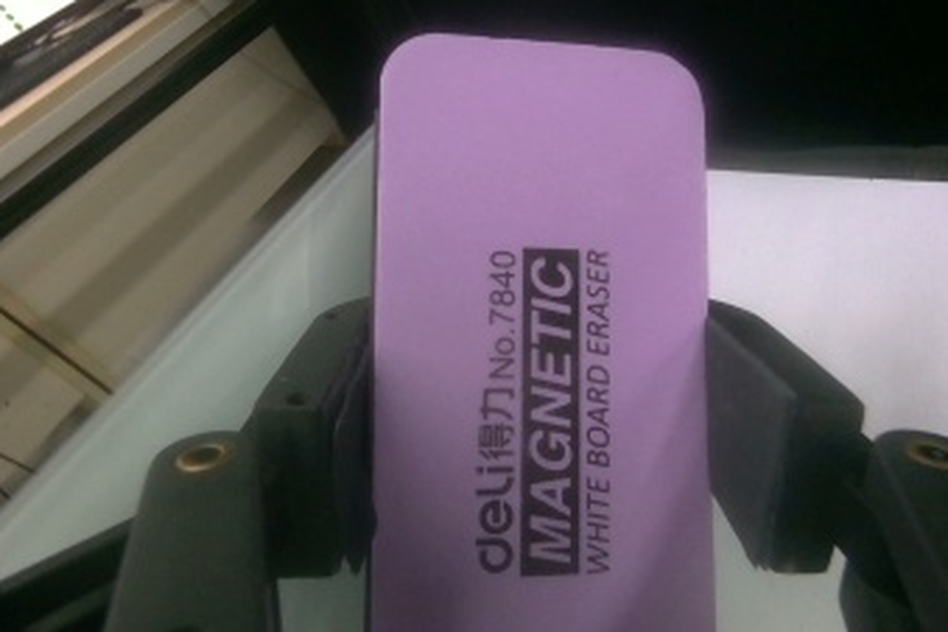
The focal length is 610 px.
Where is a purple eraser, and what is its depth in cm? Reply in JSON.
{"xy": [543, 499], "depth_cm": 7.8}
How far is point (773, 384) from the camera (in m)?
0.07
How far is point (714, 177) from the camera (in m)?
0.49
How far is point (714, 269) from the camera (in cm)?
42.6
